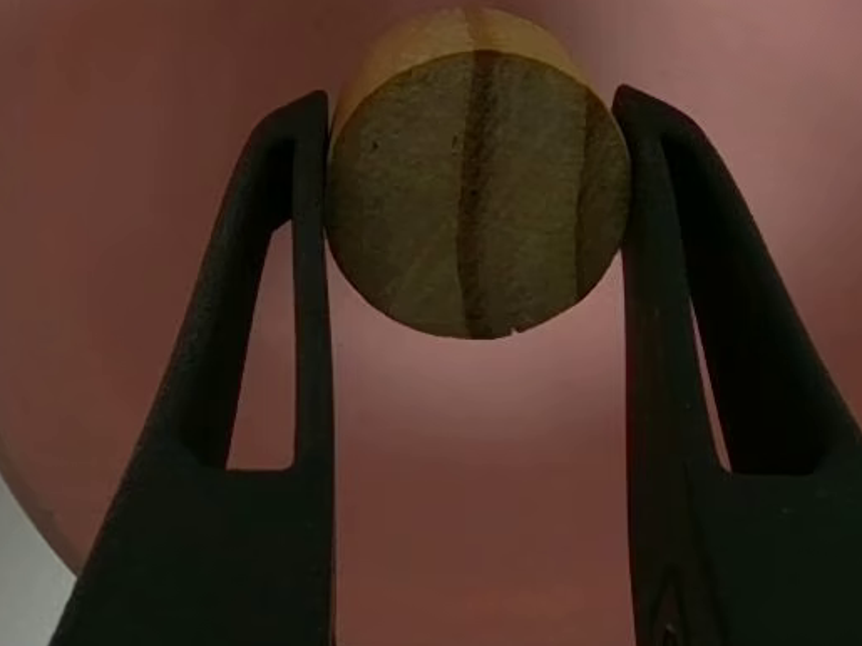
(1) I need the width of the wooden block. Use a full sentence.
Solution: The estimated width of the wooden block is 3.0 centimeters.
